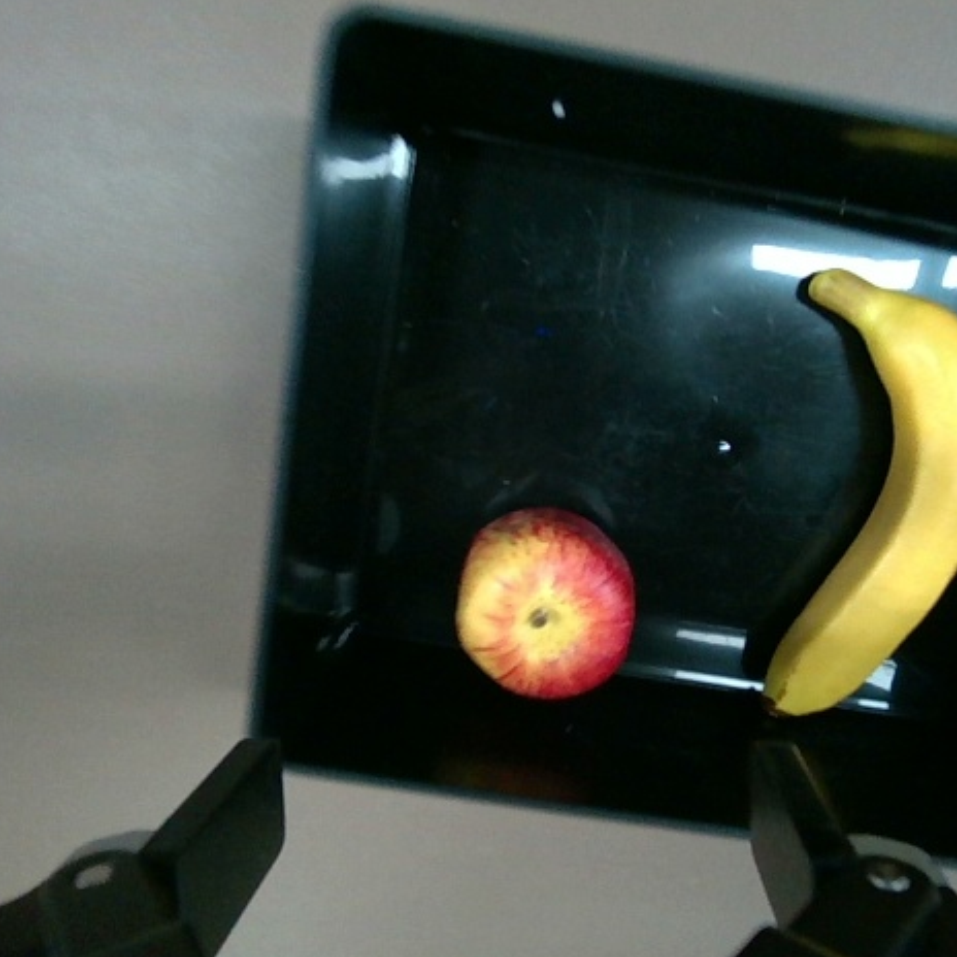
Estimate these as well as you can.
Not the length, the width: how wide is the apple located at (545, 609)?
6.5 cm
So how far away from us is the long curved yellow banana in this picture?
31.3 cm
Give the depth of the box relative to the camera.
33.0 cm
